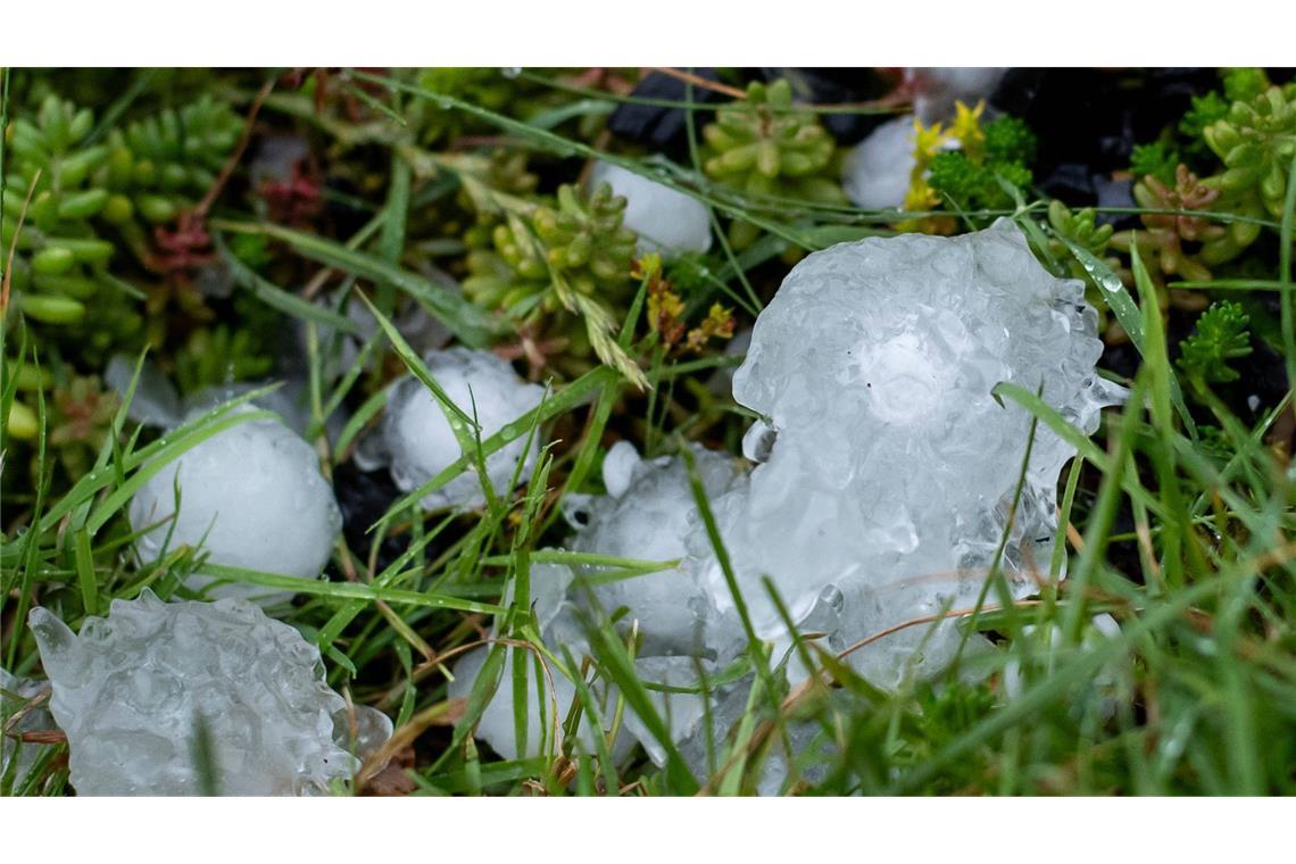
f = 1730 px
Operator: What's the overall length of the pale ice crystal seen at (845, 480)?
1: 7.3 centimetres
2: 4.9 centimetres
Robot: 1: 7.3 centimetres
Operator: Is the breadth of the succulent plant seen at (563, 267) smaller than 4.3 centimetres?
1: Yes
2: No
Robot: 1: Yes
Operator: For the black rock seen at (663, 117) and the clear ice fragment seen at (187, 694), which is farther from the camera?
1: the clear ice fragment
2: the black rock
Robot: 2: the black rock
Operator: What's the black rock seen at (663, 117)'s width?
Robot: 1.4 centimetres
